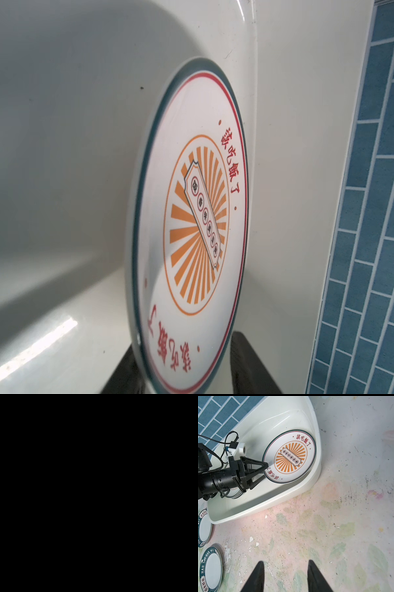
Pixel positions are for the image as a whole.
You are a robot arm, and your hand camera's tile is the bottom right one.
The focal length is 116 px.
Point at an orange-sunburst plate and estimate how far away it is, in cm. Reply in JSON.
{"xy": [289, 456], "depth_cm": 37.6}
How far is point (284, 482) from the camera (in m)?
0.360
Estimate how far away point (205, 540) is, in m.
0.581
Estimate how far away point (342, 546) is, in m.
0.269
